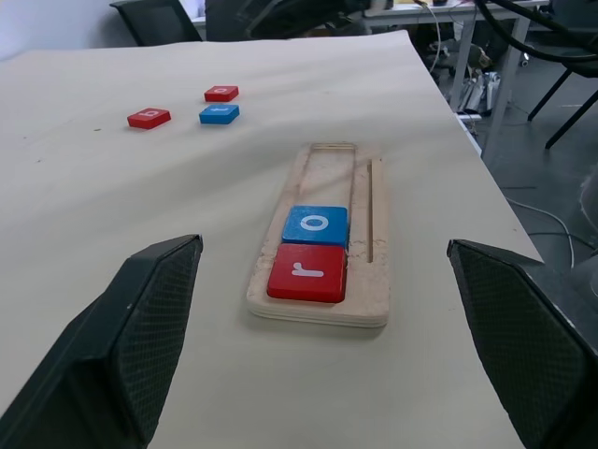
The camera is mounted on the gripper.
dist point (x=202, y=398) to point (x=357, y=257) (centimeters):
8.7
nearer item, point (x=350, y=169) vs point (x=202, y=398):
point (x=202, y=398)
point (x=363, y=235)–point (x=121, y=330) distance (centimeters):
13.3
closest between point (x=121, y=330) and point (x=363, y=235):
point (x=121, y=330)
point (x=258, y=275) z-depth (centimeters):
15.9
